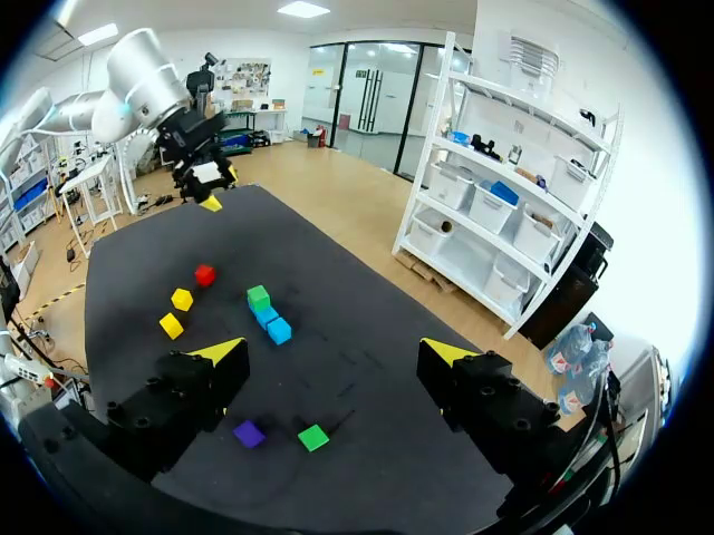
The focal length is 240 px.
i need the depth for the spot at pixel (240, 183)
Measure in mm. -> Estimated at 2518mm.
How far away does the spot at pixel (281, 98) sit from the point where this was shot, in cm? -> 353.7cm, roughly.
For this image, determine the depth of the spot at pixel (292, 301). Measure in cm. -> The camera is 45.7cm from the spot at pixel (292, 301).
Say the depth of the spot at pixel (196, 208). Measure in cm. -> 66.0cm or so.
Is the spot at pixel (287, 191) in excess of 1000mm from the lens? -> Yes
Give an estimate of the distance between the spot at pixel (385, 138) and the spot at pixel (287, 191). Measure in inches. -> Roughly 76.3in.
